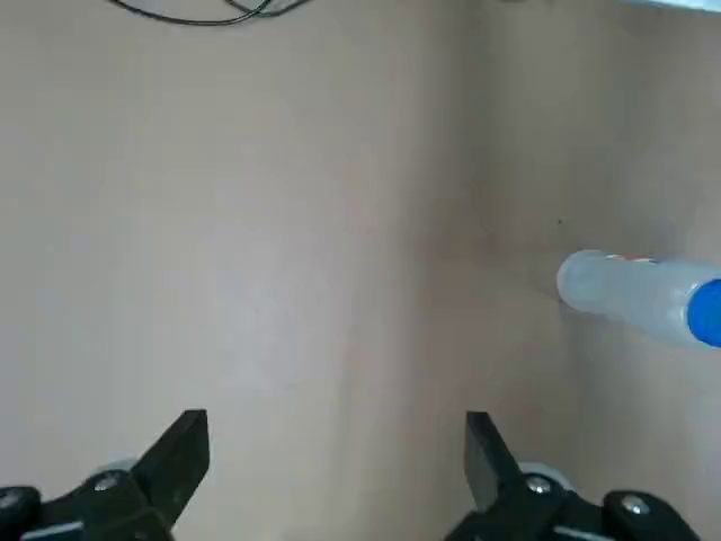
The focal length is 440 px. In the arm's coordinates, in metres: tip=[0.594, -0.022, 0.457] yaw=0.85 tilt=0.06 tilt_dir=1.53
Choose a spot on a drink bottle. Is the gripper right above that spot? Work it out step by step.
Drink bottle: at (642, 295)
Spot straight below the gripper: (347, 283)
Gap right in the picture ≈ 0.302 m
Gap up in the picture ≈ 0.003 m
Picture right, in the arm's axes = (cos(yaw), sin(yaw)) = (cos(0.85), sin(0.85)) = (0.660, 0.751)
Picture up, in the arm's axes = (-sin(yaw), cos(yaw)) = (-0.751, 0.660)
Move = gap right × picture right + gap up × picture up = 0.302 × (0.660, 0.751) + 0.003 × (-0.751, 0.660) = (0.197, 0.229) m
Target = tip + move = (0.594, -0.022) + (0.197, 0.229) = (0.791, 0.207) m
Distance to move = √(0.197² + 0.229²) = 0.302 m
Lined up (within 0.02 m)? 0.302 ≥ 0.02, so no
